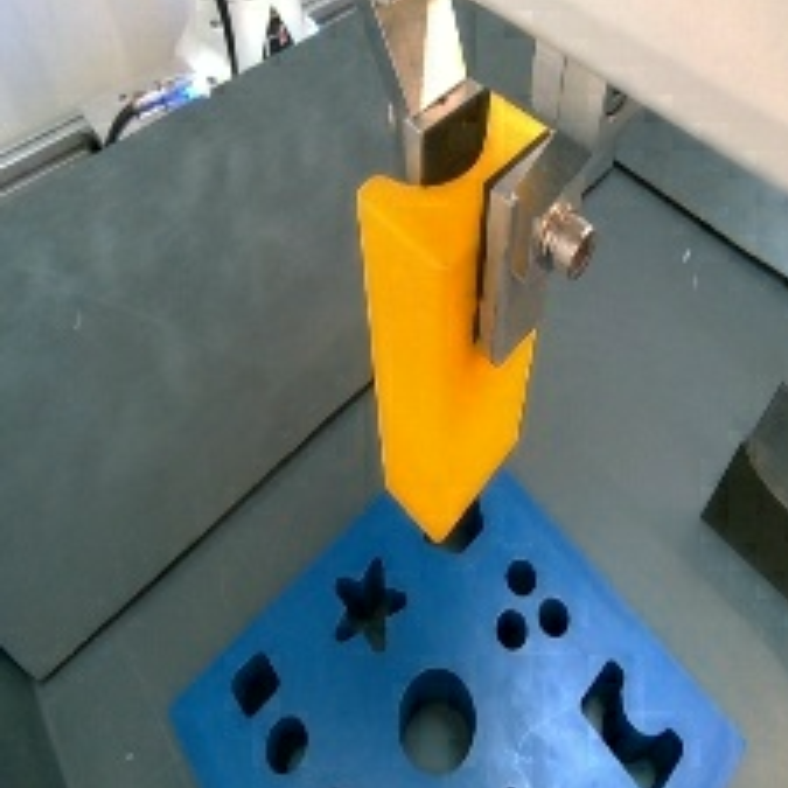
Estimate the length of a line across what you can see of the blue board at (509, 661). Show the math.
Real span ≈ 27.0 cm
Edges: (211, 661), (677, 661)
Apparent span = 677 − 211 = 466 px
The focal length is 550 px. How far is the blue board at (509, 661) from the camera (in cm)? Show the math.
Distance = focal length × real span / apparent span = 550 × 27.0 / 466 = 31.9 cm
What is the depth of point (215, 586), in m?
0.392
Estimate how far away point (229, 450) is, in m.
0.401
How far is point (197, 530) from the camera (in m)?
0.401
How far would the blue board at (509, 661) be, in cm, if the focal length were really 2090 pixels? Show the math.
Distance = focal length × real span / apparent span = 2090 × 27.0 / 466 = 121.1 cm
